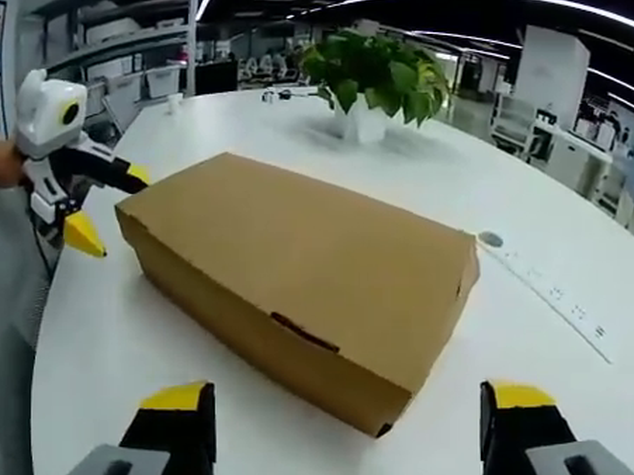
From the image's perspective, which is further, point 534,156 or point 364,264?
point 534,156

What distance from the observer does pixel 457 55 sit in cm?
487.0

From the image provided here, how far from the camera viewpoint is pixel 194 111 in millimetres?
1080

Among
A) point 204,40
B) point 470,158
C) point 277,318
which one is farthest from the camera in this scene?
point 204,40

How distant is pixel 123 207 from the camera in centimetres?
24.0

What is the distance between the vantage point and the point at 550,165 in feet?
7.215

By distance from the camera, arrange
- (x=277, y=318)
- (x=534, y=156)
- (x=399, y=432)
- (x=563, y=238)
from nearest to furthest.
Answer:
(x=277, y=318) → (x=399, y=432) → (x=563, y=238) → (x=534, y=156)

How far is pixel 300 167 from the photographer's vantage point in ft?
1.819

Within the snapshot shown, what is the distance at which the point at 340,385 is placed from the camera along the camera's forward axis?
0.484 ft

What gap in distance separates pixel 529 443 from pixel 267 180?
277 mm

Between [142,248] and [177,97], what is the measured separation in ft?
3.637

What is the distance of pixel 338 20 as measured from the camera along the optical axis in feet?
17.860

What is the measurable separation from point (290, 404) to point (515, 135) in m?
3.319

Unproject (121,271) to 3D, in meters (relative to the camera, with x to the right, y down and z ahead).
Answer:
(-0.237, 0.037, 0.299)

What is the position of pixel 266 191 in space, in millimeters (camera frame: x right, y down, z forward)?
(-46, -41, 262)

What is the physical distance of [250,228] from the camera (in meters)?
0.215

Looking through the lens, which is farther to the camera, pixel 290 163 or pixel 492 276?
pixel 290 163

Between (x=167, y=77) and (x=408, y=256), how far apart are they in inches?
96.58

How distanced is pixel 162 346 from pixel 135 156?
24.02 inches

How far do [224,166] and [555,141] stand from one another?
10.134ft

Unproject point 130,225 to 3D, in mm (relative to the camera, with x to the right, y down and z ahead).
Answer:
(-175, -14, 238)

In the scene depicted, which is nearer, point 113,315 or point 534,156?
point 113,315

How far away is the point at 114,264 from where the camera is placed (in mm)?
309
